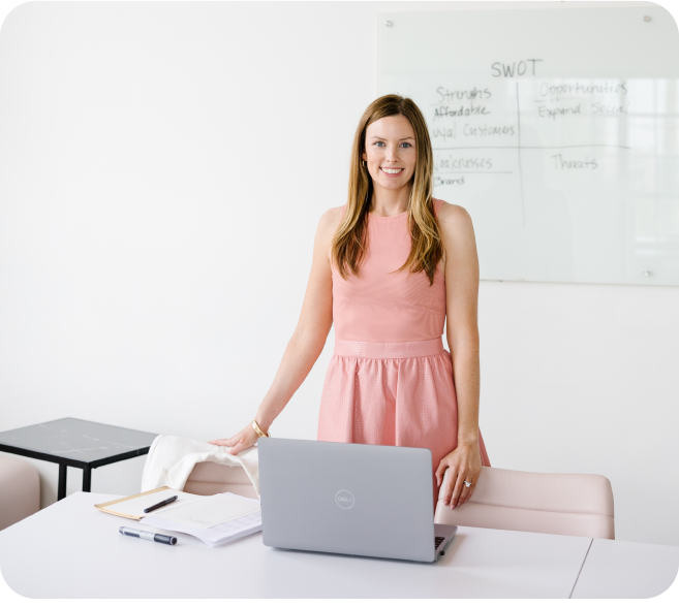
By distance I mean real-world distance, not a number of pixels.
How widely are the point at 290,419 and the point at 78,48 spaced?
6.13 feet

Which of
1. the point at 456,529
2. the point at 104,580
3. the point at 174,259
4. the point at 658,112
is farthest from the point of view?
the point at 174,259

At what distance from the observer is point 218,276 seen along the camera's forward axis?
3.06m

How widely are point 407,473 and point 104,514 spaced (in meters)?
0.67

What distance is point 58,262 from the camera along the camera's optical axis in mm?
3262

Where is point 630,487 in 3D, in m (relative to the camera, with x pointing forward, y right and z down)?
(2.71, 1.10, 0.70)

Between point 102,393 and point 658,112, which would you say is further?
point 102,393

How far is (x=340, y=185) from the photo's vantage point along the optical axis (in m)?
2.90

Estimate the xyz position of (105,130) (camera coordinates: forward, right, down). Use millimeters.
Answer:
(3143, -1022, -757)

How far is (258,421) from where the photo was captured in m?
1.83

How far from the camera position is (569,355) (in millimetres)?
2729

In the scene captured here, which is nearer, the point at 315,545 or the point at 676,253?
the point at 315,545

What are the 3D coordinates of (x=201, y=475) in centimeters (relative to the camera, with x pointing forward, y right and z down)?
(172, -33, 41)

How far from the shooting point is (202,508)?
1478 millimetres

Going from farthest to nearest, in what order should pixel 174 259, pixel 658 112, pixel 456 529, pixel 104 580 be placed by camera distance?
pixel 174 259 > pixel 658 112 > pixel 456 529 > pixel 104 580

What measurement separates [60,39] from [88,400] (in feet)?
5.29

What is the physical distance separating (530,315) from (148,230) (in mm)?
1648

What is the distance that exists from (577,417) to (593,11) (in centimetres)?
150

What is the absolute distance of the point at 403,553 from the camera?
1.20m

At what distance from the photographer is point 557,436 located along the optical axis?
2.76 meters

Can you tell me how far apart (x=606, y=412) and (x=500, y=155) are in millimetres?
1052

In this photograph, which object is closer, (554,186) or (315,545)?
(315,545)

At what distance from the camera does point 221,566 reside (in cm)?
121
